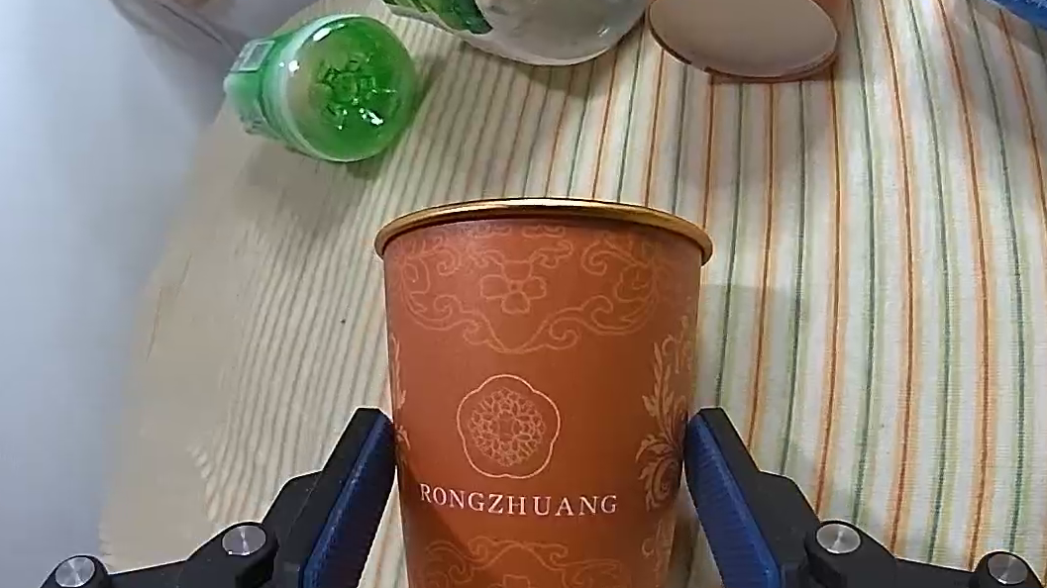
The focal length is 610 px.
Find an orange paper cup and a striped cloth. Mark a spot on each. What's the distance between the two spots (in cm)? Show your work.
Orange paper cup: at (541, 322), depth ~ 9.6 cm
Striped cloth: at (1003, 304), depth ~ 10.4 cm
Difference in the image plane ~ 10.1 cm
Depth difference = 10.4 - 9.6 = 0.8 cm
Distance = sqrt(difference in the image plane**2 + depth difference**2) = sqrt(10.1**2 + 0.8**2) = 10.1 cm
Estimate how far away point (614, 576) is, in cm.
9.7
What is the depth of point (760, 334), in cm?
13.8
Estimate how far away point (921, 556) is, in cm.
9.6
